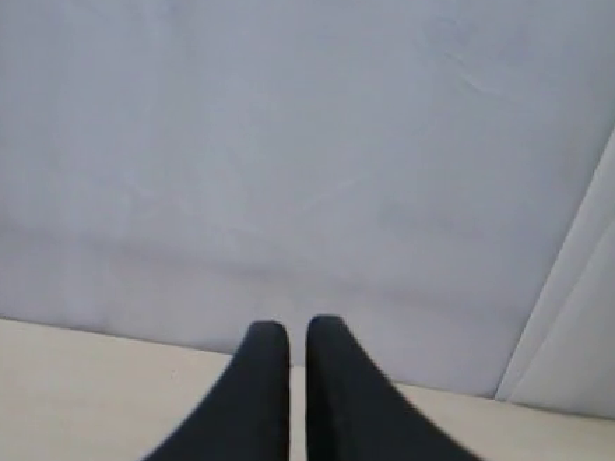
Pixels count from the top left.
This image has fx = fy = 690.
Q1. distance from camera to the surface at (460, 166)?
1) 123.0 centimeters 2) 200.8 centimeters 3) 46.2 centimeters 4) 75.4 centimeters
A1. 4

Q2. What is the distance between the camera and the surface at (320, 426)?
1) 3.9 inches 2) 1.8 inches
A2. 1

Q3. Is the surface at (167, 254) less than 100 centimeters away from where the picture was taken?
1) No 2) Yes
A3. 2

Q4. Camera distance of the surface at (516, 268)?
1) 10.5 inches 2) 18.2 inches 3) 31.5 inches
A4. 3

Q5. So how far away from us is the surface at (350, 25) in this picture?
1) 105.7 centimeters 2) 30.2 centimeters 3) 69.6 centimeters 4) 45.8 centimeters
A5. 3

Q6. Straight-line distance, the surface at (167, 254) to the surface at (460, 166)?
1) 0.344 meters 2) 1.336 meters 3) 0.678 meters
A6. 1

